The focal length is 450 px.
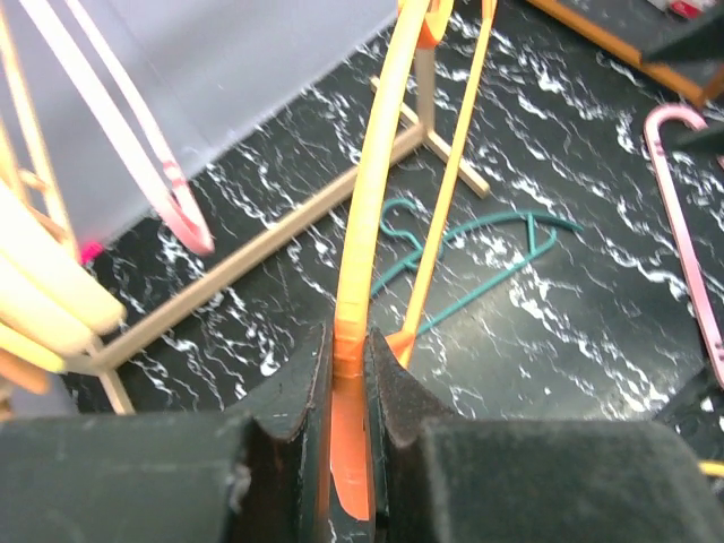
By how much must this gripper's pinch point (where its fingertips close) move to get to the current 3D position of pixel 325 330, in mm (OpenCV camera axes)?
(-6, -3, -20)

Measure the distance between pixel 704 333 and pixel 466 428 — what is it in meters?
0.656

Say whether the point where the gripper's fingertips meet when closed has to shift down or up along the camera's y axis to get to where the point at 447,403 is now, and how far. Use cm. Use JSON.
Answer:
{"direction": "down", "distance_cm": 14.4}

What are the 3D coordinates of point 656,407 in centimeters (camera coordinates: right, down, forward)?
(36.1, 15.9, 52.2)

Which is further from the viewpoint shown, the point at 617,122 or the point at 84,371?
the point at 617,122

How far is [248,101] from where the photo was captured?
725 millimetres

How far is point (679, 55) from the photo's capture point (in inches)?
13.84

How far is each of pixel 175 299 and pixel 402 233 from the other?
13.06 inches

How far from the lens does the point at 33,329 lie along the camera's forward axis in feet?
0.664

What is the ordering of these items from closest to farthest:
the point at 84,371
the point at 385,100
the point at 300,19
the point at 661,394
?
the point at 385,100 < the point at 661,394 < the point at 84,371 < the point at 300,19

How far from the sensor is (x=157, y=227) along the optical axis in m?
0.718

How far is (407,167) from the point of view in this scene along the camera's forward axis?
2.237 ft

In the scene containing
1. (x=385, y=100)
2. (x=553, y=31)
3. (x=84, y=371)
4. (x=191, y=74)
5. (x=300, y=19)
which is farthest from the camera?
(x=553, y=31)

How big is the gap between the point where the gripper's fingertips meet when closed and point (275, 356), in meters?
0.488

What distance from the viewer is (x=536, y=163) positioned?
2.135 ft

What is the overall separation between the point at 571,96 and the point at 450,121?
0.615 feet

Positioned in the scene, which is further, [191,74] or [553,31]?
[553,31]

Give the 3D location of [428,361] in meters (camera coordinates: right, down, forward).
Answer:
(0.098, 0.114, 0.582)

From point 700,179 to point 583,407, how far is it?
0.361m

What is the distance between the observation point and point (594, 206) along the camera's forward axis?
615 mm

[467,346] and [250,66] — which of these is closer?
[467,346]

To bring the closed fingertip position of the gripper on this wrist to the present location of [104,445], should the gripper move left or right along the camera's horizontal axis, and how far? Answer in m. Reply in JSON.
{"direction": "left", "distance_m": 0.017}

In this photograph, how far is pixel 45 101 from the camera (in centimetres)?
54.5

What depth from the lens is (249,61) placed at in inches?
26.66

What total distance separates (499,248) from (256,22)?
1.567 ft

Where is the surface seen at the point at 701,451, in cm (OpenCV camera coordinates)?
(39.8, 20.3, 50.2)
